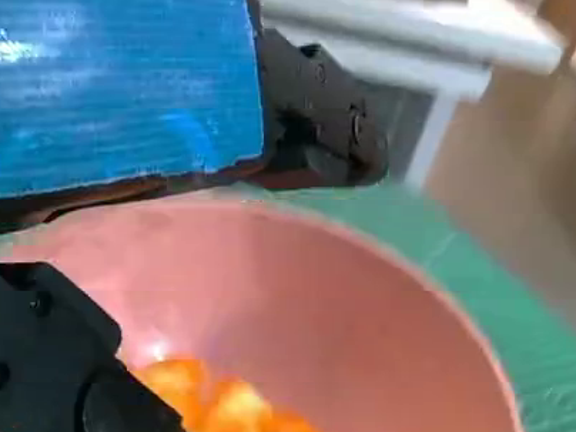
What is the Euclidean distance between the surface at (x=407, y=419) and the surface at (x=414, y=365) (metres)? 0.023 meters.
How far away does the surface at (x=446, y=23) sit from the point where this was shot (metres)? 0.946 meters.
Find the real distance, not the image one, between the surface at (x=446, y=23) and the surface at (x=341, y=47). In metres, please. 0.175 meters.
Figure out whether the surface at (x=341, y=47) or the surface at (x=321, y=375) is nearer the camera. The surface at (x=321, y=375).
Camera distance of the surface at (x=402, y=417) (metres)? 0.228 meters.
